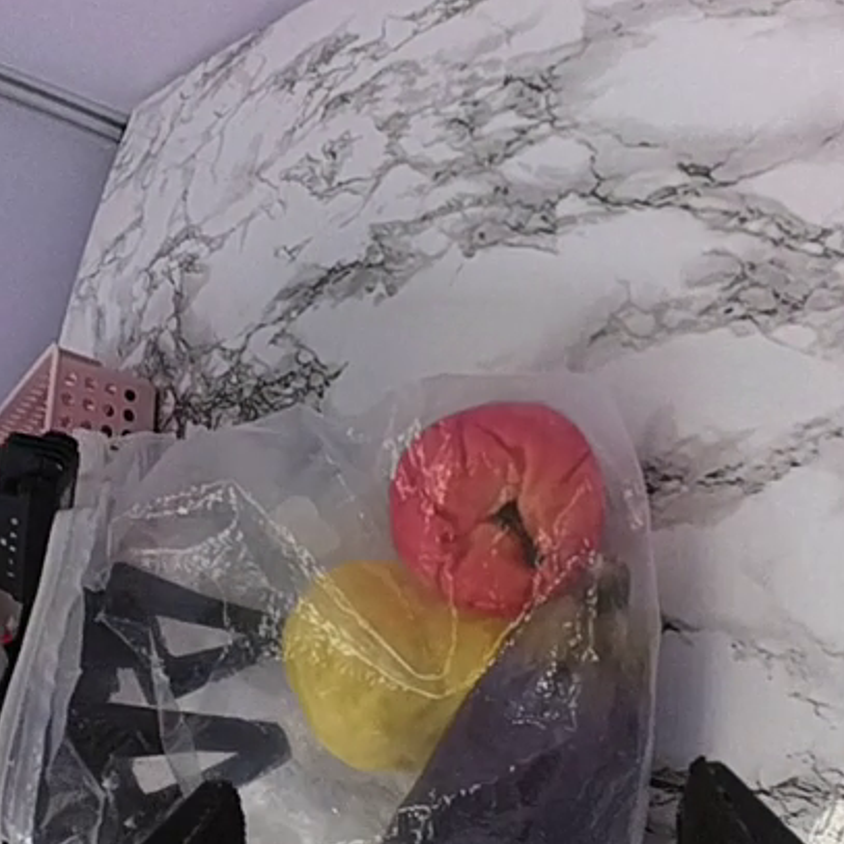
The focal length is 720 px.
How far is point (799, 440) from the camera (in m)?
0.190
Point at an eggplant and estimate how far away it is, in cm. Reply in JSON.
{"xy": [513, 838], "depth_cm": 16.0}
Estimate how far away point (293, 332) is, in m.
0.367
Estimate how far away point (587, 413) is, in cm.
23.6
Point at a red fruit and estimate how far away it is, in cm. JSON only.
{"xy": [498, 502], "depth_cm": 19.5}
